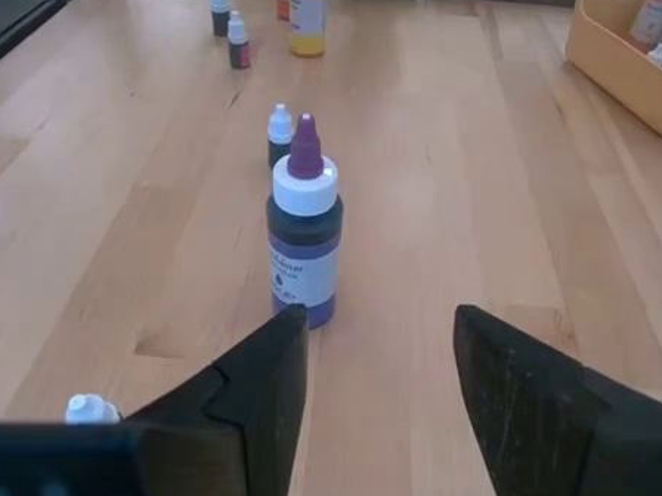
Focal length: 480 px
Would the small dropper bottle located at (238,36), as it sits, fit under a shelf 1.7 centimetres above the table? No
